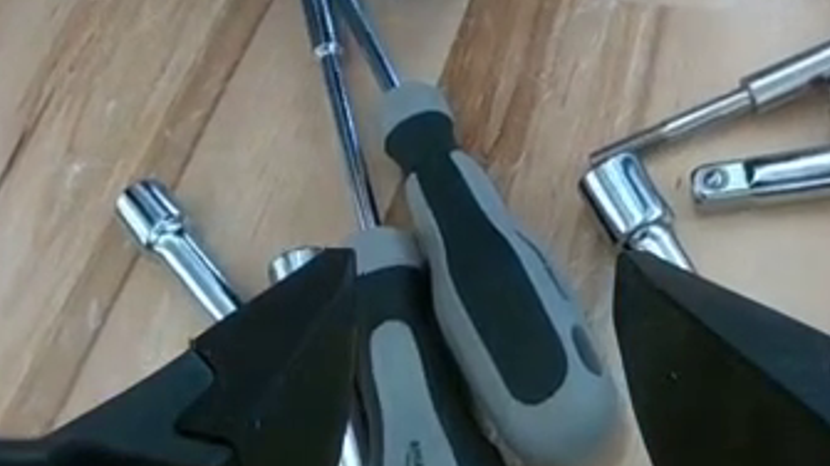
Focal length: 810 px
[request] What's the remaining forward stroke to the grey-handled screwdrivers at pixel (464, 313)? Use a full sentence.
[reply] Counting only the direction the gripper points, the grey-handled screwdrivers at pixel (464, 313) is ahead of the jaw tips by 6 centimetres.
